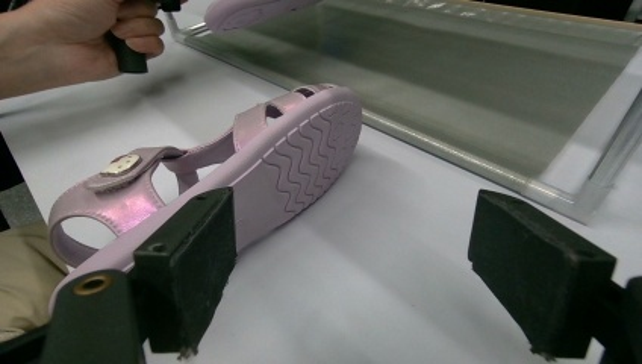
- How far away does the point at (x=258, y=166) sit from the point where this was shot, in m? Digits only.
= 0.15
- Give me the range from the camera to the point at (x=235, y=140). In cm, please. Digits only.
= 15
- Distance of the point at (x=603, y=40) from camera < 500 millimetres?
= Yep.
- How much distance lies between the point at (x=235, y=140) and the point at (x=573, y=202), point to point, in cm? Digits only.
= 18
